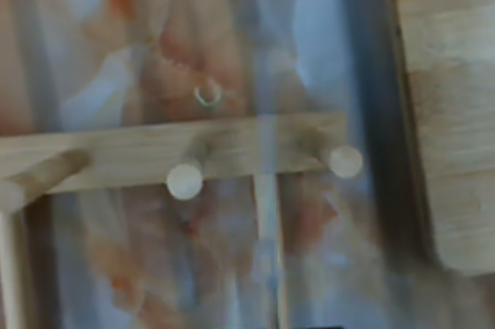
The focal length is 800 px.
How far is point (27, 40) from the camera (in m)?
0.303
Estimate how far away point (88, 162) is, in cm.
29.4
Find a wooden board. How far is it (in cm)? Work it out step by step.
Pixel: (255, 144)
Edge pixels: (125, 129), (131, 186)
Size in the image = √((131 − 125)² + (186 − 129)²) = 57 px
Real size ≈ 2.1 cm
Depth = focal length × real size ÷ size in the image = 800 × 2.1 ÷ 57 = 29.5 cm
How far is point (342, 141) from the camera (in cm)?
30.4
